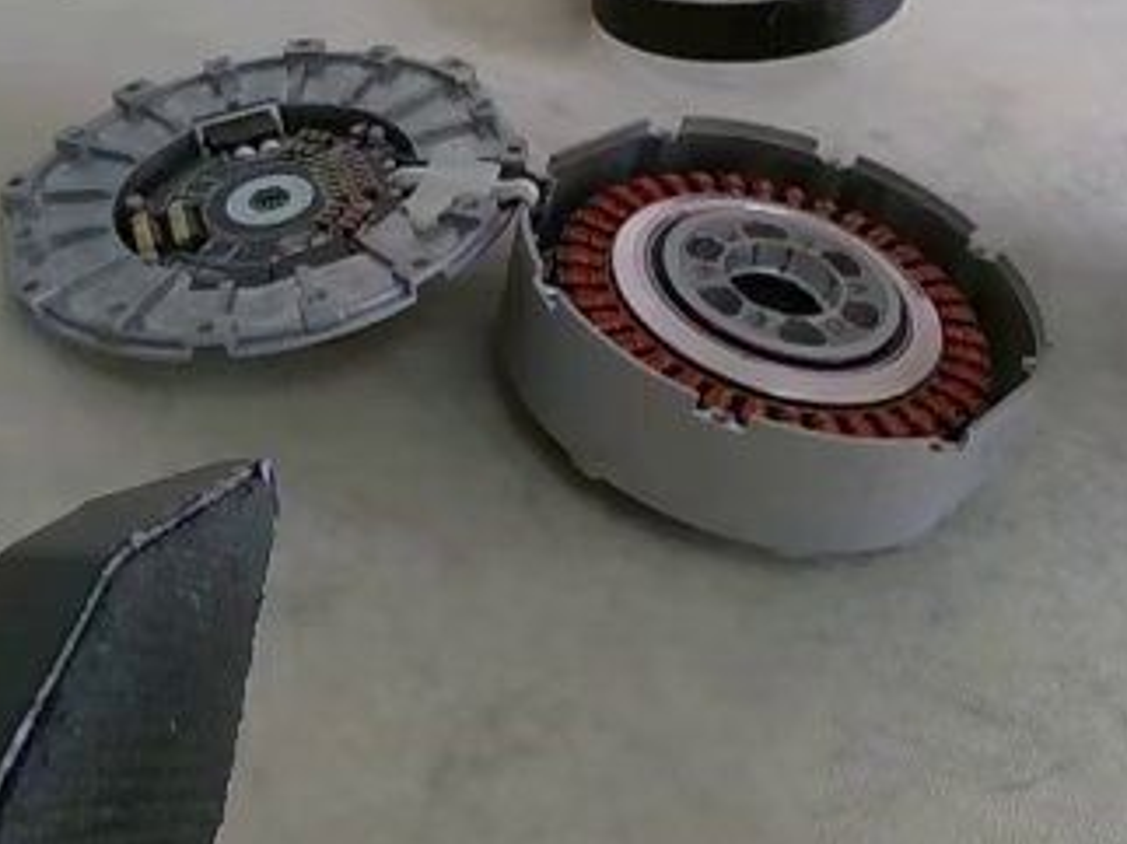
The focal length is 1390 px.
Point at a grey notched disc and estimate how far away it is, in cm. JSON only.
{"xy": [225, 215], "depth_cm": 24.5}
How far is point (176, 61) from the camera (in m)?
0.298
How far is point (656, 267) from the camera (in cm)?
23.4
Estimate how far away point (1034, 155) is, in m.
0.351
